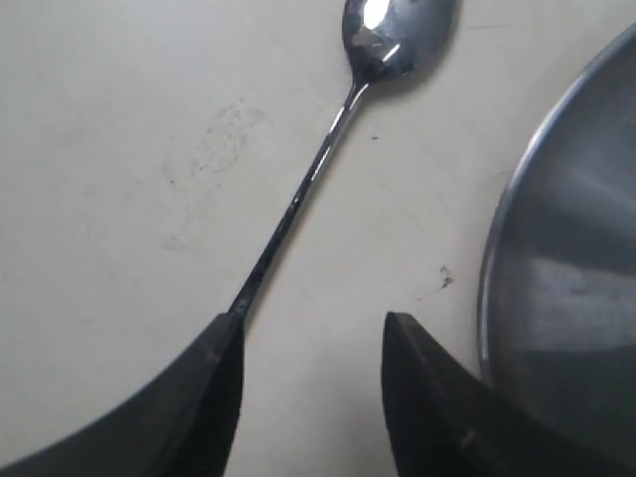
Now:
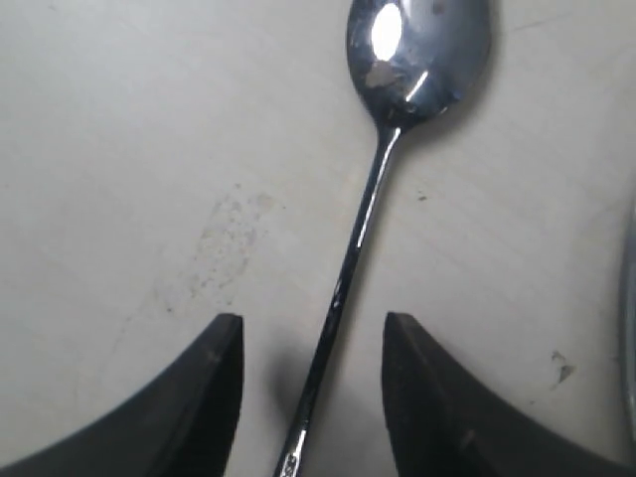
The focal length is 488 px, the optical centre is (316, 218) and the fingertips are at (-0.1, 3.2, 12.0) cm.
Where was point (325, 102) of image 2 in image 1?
[319, 50]
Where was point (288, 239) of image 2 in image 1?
[270, 147]
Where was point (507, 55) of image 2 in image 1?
[458, 45]
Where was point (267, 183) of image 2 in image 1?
[262, 102]
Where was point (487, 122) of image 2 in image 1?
[434, 92]
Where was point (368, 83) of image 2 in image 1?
[353, 42]
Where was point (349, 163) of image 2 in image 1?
[327, 100]
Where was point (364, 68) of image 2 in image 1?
[352, 30]
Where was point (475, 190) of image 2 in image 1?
[414, 140]
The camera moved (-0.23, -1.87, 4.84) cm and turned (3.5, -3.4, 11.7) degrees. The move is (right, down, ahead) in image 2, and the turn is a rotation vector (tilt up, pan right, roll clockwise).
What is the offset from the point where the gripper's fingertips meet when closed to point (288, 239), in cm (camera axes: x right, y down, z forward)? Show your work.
Same point in image 1: (270, 147)
Lens distortion: small
Without the rotation = (270, 147) rotated by (-3.5, 3.4, -11.7) degrees = (289, 185)
Shift in y = 185 - 239 = -54 px
Pixels from centre = 185 - 218 = -33 px
Depth = (focal length * move down - pixels from centre * move ahead) / shift = (488 * (-1.87) - (-33) * 4.84) / (-54) = (-912.56 - (-159.72)) / (-54) = -752.84 / (-54) = 13.9 cm
Right of the camera = (x - centre x) * depth / focal length = (288 - 316) * 13.9 / 488 = -0.8 cm
Down from the camera = (y - centre y) * depth / focal length = (239 - 218) * 13.9 / 488 = 0.6 cm
Offset = (right, down, depth) - fingertips = (-0.8, 0.6, 13.9) - (-0.1, 3.2, 12.0) = (-0.7, -2.6, 1.9) cm
Between the fingers? no
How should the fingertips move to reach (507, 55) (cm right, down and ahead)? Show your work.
Same point in image 1: (458, 45)
Lens distortion: small
Without the rotation = (458, 45) rotated by (-3.5, 3.4, -11.7) degrees = (451, 47)
Shift in x = 451 - 507 = -56 px
Pixels from centre = 451 - 316 = 135 px
Depth = (focal length * move right - pixels from centre * move ahead) / shift = (488 * (-0.23) - 135 * 4.84) / (-56) = (-112.24 - 653.4) / (-56) = -765.64 / (-56) = 13.7 cm
Right of the camera = (x - centre x) * depth / focal length = (507 - 316) * 13.7 / 488 = 5.4 cm
Down from the camera = (y - centre y) * depth / focal length = (55 - 218) * 13.7 / 488 = -4.6 cm
Offset = (right, down, depth) - fingertips = (5.4, -4.6, 13.7) - (-0.1, 3.2, 12.0) = (5.5, -7.8, 1.7) cm
Between the fingers? no
